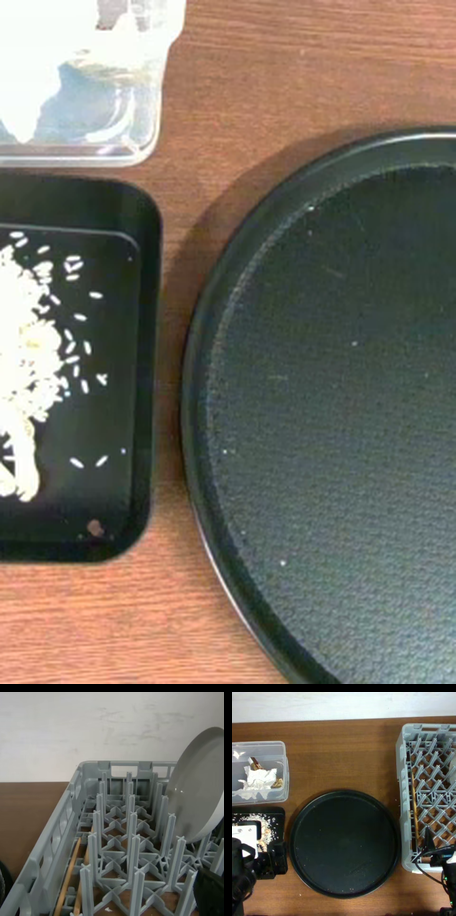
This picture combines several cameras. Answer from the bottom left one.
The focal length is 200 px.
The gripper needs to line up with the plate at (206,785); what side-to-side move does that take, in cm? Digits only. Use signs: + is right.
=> +16.7
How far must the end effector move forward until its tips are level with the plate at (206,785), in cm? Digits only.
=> 22.5
